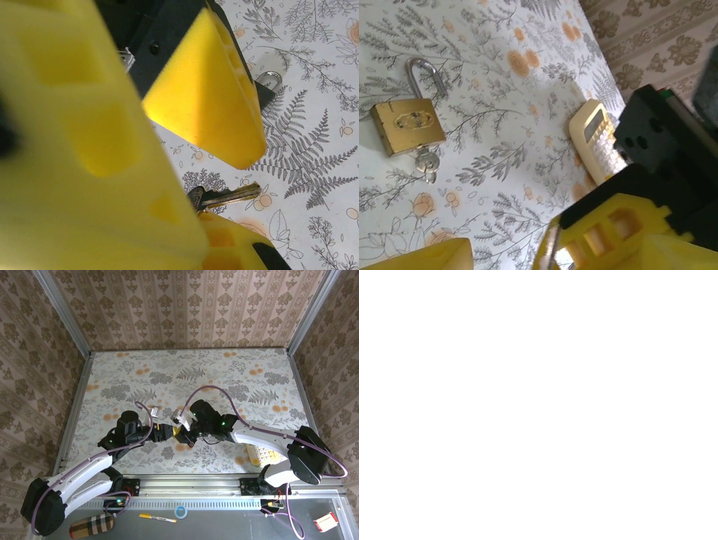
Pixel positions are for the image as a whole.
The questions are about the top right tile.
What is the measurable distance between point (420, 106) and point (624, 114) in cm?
17.5

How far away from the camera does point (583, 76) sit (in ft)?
1.812

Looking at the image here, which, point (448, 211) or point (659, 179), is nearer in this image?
point (659, 179)

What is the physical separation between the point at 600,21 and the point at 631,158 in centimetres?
65.7

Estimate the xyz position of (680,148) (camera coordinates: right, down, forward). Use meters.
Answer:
(0.053, 0.005, 0.107)

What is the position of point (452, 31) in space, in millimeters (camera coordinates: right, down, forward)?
(-93, -112, 325)

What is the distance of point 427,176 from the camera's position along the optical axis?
0.243m

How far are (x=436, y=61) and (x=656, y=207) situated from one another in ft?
0.847

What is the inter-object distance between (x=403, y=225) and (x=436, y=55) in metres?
0.166

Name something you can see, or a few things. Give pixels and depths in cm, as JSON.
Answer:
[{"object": "brass padlock", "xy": [407, 124], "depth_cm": 22.7}]

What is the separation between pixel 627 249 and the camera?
9.7cm

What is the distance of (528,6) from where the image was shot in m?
0.483

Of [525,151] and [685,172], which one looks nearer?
[685,172]

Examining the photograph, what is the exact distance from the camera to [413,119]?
232 millimetres

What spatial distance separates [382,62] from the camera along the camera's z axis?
0.248 metres

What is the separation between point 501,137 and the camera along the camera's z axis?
327 mm

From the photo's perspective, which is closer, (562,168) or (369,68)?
(369,68)

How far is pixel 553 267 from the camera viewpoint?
0.102 meters
